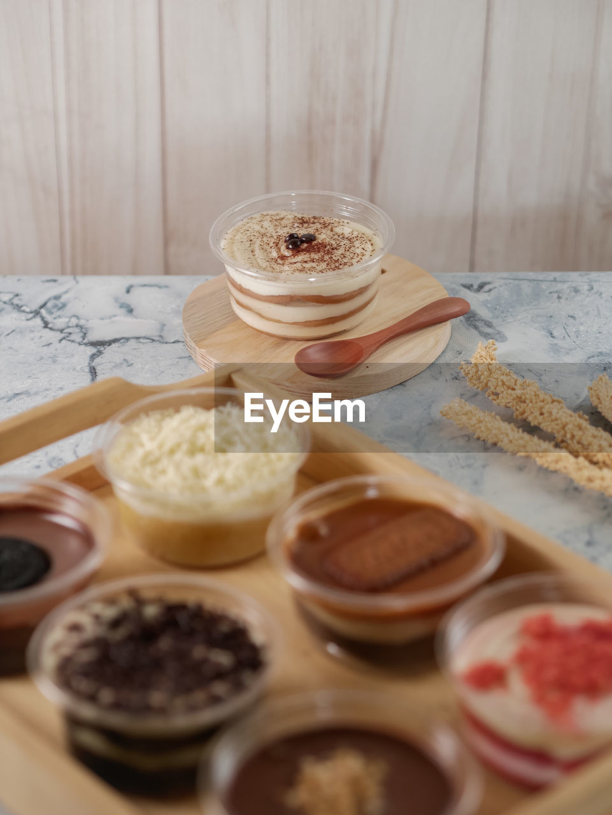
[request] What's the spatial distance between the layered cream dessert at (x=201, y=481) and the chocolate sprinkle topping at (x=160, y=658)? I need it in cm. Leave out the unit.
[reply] 11.5
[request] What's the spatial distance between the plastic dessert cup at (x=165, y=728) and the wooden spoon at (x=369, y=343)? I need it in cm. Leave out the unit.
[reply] 39.8
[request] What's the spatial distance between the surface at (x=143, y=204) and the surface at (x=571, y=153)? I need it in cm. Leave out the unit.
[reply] 35.2
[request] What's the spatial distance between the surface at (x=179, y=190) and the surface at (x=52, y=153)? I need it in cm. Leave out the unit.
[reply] 10.5
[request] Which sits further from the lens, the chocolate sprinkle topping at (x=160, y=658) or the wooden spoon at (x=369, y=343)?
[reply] wooden spoon
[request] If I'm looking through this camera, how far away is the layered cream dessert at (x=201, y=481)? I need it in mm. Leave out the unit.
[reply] 616
